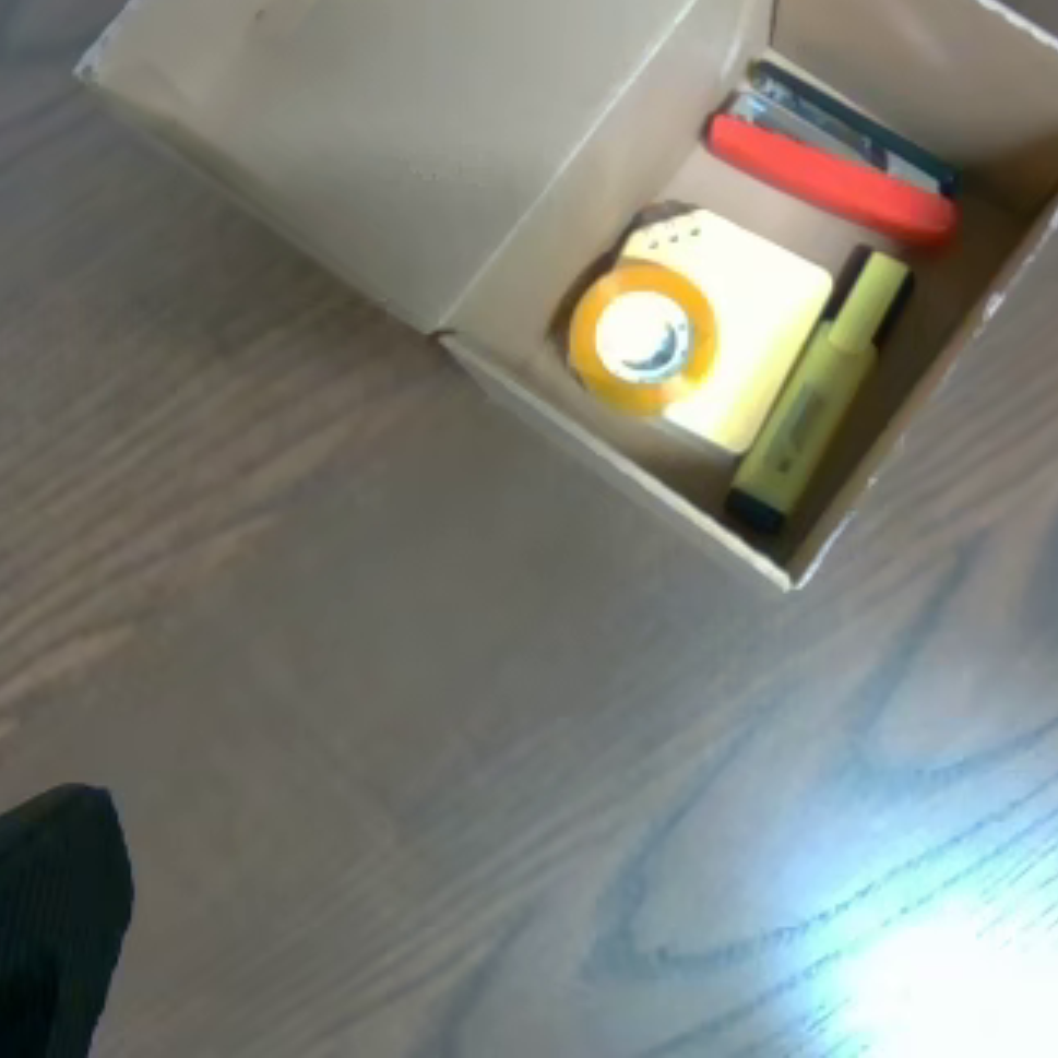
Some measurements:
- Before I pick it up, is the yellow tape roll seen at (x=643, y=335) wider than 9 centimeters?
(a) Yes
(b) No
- (b)
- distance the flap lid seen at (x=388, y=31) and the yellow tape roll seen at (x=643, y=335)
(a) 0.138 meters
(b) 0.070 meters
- (a)
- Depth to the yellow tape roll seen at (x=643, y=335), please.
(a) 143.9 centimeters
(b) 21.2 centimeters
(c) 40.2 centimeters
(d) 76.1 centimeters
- (c)
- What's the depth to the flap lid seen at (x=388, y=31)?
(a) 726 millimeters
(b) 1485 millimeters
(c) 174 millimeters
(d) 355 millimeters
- (d)
